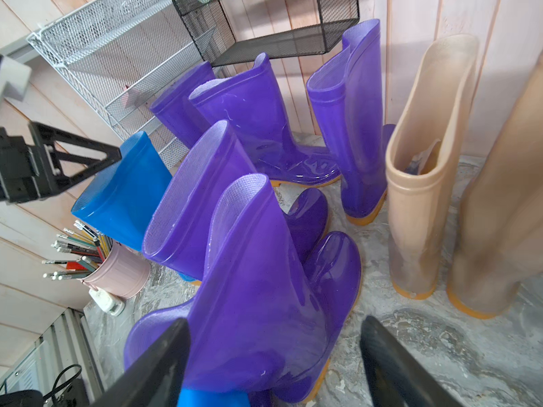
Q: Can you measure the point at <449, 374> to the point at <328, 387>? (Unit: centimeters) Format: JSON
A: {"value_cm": 14.9}
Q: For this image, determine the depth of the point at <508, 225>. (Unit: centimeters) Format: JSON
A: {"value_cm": 18.8}
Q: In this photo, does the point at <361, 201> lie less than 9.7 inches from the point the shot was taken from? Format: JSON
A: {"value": false}
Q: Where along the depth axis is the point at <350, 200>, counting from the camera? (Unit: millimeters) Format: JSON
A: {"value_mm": 398}
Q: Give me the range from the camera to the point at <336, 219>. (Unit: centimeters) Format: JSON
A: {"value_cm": 46.4}
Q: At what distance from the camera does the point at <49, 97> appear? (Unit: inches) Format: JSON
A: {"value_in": 19.1}
